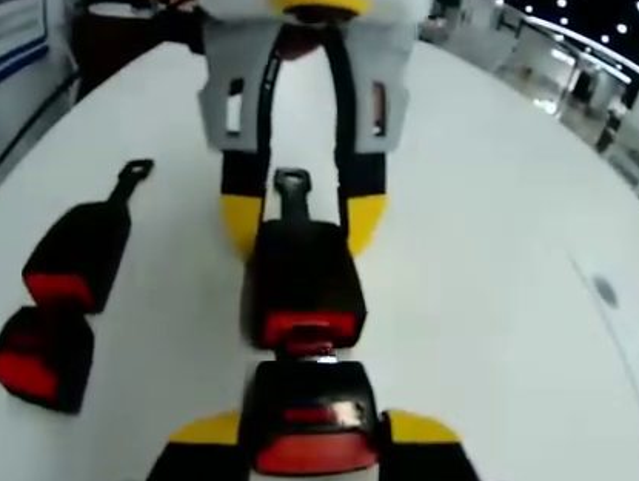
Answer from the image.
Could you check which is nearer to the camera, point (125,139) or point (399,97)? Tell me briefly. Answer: Point (399,97) is closer.
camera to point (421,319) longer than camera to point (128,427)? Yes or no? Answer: yes
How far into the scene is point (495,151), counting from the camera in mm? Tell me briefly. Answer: 395 millimetres or so.
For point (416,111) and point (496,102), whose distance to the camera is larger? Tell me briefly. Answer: Point (496,102) is further away.
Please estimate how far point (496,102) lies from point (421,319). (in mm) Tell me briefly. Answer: Roughly 718 millimetres.
